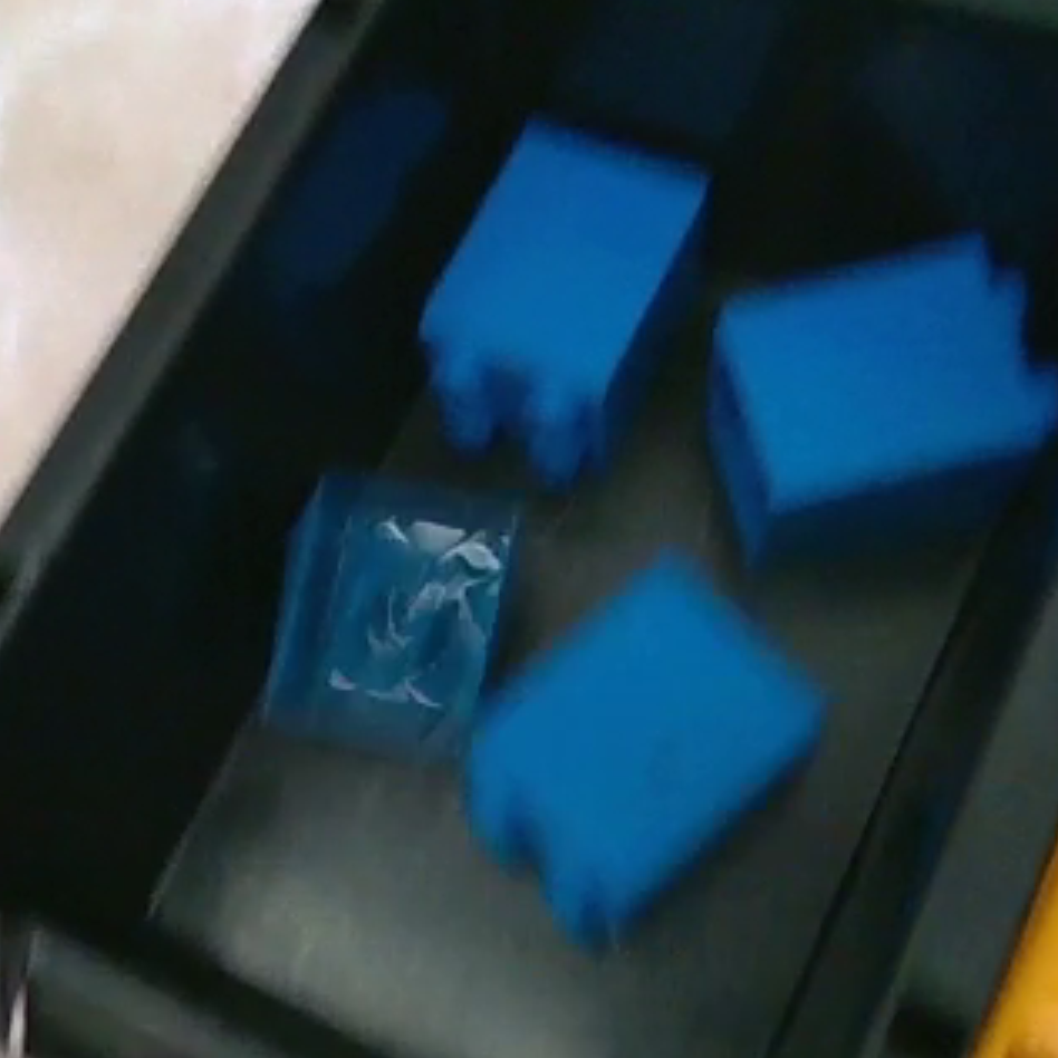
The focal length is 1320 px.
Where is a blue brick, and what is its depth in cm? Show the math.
Location: (661, 718)
Edge pixels: (507, 862), (755, 627)
Size in pixels = sqrt((755 - 507)^2 + (862 - 627)^2) = 342 px
True size: about 4.9 cm
Depth = focal length * true size / size in pixels = 1320 * 4.9 / 342 = 18.9 cm
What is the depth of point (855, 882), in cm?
19.4
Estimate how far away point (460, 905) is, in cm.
21.1
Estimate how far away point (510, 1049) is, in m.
0.20
